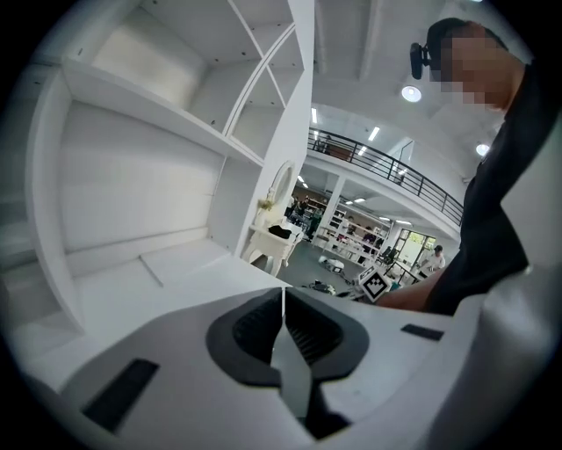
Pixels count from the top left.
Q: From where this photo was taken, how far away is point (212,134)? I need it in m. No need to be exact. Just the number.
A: 0.3
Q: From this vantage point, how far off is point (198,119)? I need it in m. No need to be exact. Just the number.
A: 0.2
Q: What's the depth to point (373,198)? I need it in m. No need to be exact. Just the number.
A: 4.2
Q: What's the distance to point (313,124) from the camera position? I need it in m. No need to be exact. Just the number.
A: 4.3
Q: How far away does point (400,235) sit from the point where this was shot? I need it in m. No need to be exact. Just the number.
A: 4.6
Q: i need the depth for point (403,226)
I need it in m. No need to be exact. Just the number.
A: 4.6
